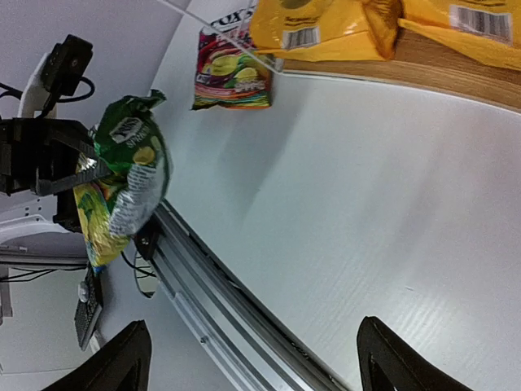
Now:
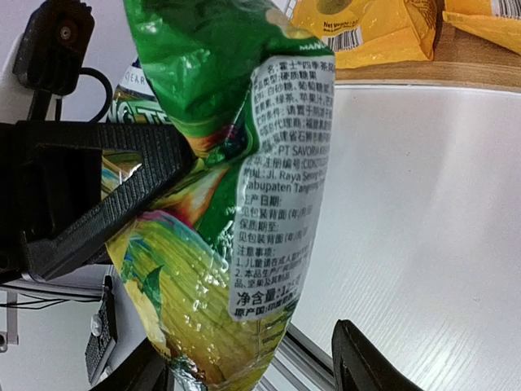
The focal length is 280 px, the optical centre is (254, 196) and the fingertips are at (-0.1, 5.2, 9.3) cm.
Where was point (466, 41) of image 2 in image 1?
[427, 43]
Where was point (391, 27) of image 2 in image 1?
[349, 29]
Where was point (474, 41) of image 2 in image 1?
[436, 42]
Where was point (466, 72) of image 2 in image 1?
[421, 74]
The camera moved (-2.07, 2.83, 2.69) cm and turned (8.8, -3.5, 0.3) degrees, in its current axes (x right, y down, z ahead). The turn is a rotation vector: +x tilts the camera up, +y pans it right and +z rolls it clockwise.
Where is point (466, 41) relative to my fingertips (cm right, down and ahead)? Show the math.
Match in image 1: (427, 43)
Lens distortion: too large to triangulate
Depth ≈ 16.6 cm
Right of the camera ≈ 18.1 cm
Down from the camera ≈ -13.2 cm
From the fingertips = (right, down, depth) − fingertips = (18.1, -13.2, 16.6) − (-0.1, 5.2, 9.3) = (18.2, -18.4, 7.3) cm
Would closing now pinch that exact spot? no
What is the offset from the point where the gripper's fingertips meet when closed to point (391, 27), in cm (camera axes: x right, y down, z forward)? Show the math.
Match in image 1: (349, 29)
Lens distortion: too large to triangulate
Depth ≈ 16.8 cm
Right of the camera ≈ 10.4 cm
Down from the camera ≈ -12.8 cm
From the fingertips = (right, down, depth) − fingertips = (10.4, -12.8, 16.8) − (-0.1, 5.2, 9.3) = (10.5, -18.0, 7.5) cm
Would closing now pinch that exact spot? no
